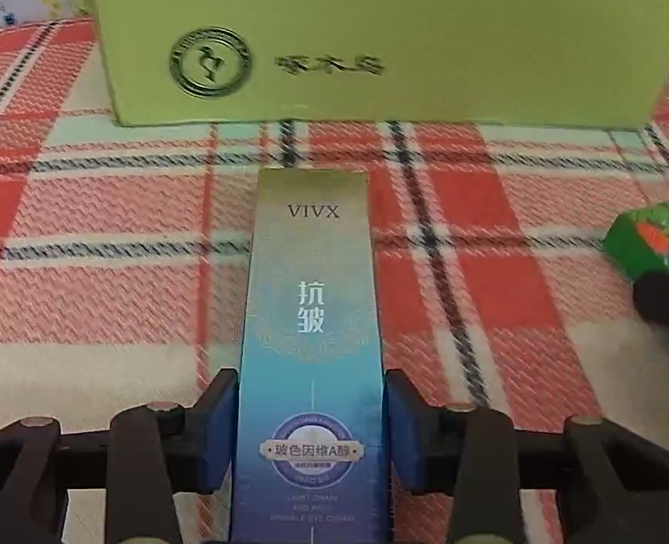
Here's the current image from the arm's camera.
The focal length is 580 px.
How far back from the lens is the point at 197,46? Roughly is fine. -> 22 cm
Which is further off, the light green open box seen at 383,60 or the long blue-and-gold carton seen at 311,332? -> the light green open box
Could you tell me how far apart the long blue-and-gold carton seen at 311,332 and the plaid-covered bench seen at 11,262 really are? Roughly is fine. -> 12 cm
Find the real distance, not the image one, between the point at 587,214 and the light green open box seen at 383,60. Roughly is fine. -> 11 cm
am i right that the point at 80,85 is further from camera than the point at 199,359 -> yes
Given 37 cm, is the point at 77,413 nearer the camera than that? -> yes
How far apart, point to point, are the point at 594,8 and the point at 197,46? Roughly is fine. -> 17 cm
